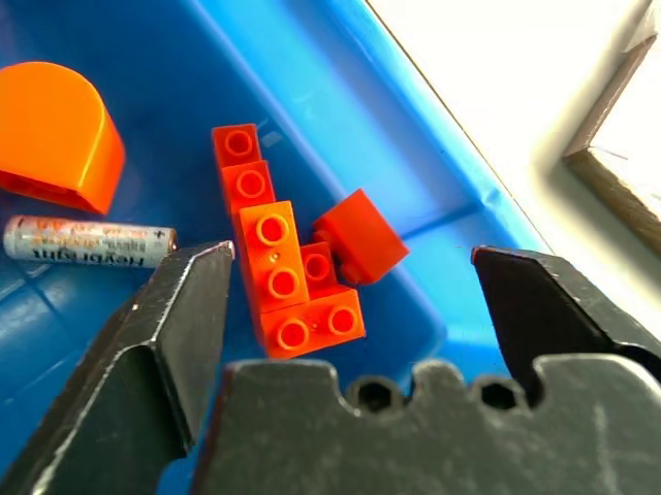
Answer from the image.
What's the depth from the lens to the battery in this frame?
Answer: 0.136 m
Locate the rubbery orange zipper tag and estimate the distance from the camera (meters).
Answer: rubbery orange zipper tag not visible
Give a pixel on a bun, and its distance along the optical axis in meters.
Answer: not visible
